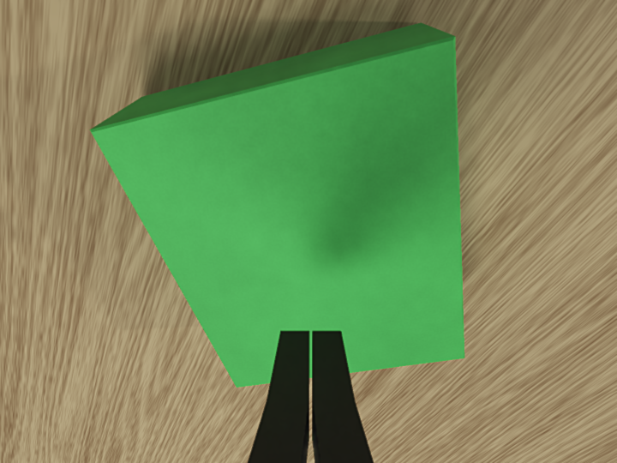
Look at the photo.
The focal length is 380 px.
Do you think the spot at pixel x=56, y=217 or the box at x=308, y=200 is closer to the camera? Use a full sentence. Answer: From the camera's viewpoint, the closer of the spot at pixel x=56, y=217 and the box at x=308, y=200 is the box at x=308, y=200.
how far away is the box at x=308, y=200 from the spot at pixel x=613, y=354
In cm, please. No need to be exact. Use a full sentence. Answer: The distance of the spot at pixel x=613, y=354 from the box at x=308, y=200 is about 24 centimetres.
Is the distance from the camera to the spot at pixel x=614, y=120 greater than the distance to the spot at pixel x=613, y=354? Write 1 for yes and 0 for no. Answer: 0
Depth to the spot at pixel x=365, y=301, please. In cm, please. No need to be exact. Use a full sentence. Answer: The spot at pixel x=365, y=301 is at a depth of 16 centimetres.
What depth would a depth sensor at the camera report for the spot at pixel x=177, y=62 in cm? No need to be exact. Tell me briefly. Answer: The depth of the spot at pixel x=177, y=62 is 16 centimetres.
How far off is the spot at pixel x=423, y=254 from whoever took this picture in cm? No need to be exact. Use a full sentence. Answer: Relative to the camera, the spot at pixel x=423, y=254 sits at a depth of 15 centimetres.
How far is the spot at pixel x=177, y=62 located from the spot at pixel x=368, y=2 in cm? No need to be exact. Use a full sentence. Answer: As the crow flies, the spot at pixel x=177, y=62 to the spot at pixel x=368, y=2 is 8 centimetres.
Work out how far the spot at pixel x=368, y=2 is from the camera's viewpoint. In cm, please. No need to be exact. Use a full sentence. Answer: The range from the camera to the spot at pixel x=368, y=2 is 14 centimetres.
